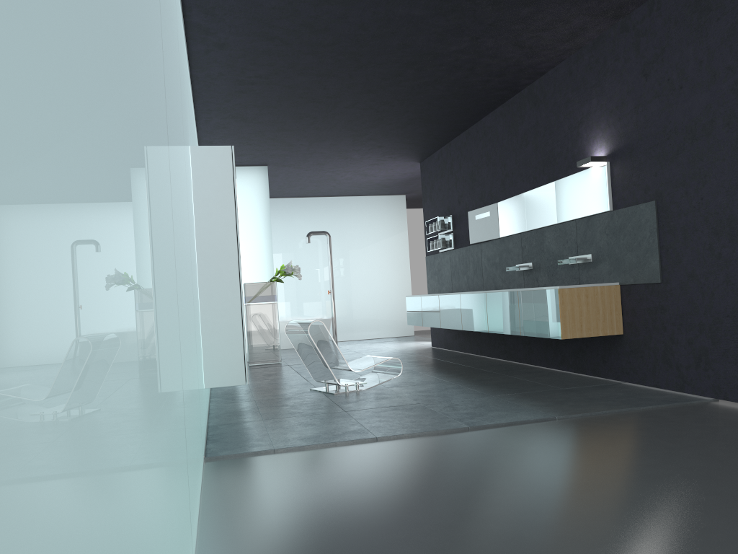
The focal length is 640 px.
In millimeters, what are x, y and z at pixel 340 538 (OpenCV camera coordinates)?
(-132, 1149, 2969)

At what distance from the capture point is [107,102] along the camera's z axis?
43.3 inches

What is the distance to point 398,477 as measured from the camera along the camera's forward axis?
154 inches

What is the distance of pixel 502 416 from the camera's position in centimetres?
548

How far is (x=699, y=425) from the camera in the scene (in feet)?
15.6

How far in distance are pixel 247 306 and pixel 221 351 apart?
5718 millimetres

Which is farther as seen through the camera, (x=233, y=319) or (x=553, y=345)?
(x=553, y=345)

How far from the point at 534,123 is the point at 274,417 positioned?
5.17m

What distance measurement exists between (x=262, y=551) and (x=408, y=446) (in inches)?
78.2

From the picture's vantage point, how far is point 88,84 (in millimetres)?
926

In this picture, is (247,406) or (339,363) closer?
(247,406)

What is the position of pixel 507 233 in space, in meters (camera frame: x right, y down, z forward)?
(2.03, -0.84, 9.34)

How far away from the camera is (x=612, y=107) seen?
683 centimetres

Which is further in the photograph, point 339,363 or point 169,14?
point 339,363

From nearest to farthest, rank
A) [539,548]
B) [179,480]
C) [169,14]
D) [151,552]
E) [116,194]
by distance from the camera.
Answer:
[116,194] < [151,552] < [179,480] < [539,548] < [169,14]

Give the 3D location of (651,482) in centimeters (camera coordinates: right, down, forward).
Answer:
(155, 105, 351)

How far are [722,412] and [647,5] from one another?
389 cm

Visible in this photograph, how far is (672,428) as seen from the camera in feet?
15.6

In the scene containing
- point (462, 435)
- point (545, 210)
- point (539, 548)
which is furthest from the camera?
point (545, 210)

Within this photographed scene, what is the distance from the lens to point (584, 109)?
24.0 feet

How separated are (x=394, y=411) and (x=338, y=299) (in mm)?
10639

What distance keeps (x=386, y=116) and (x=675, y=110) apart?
4.59 m

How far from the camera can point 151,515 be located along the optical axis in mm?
1368
